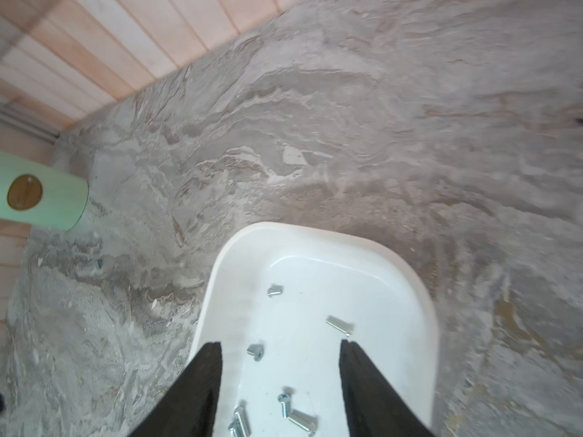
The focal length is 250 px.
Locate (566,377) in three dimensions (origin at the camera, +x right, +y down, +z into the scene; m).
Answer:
(0.170, 0.092, 0.160)

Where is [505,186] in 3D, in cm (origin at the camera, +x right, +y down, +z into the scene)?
(16.4, -2.3, 19.4)

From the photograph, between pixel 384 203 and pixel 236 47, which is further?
pixel 236 47

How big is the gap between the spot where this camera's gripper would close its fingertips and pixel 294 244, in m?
0.135

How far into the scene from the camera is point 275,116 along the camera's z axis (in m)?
0.313

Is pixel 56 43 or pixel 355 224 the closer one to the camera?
pixel 355 224

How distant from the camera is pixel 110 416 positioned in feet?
1.033

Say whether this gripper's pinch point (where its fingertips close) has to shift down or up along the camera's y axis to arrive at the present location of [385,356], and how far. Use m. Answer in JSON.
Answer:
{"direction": "down", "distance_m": 0.053}

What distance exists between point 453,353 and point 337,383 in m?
0.092

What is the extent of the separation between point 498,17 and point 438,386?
0.295 metres

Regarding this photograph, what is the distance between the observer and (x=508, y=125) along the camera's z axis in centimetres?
20.2

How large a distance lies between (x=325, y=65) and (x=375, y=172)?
0.150 metres

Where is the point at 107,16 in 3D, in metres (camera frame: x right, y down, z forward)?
(-0.311, -0.318, 0.396)

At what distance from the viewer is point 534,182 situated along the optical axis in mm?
187

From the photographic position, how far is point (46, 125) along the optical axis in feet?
2.115

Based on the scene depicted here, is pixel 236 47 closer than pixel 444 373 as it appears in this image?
No

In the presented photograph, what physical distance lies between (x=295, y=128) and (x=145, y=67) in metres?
0.402

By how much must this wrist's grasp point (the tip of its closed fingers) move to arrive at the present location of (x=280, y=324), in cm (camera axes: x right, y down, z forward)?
(-0.8, 4.8, 14.5)

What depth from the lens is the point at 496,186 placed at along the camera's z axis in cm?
19.6

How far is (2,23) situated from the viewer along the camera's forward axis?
1.337 feet

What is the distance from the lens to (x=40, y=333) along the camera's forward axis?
439mm

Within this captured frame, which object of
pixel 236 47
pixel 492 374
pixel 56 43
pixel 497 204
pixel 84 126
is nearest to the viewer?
pixel 492 374

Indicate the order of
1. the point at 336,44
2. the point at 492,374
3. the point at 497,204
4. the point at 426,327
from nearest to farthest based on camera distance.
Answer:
the point at 426,327, the point at 492,374, the point at 497,204, the point at 336,44

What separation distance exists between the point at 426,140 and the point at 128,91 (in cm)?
61.8

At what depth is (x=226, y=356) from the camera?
0.232 m

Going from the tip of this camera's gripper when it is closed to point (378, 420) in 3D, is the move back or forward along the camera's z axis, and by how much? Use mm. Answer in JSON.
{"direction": "back", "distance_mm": 33}

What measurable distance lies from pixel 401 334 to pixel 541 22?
0.266 m
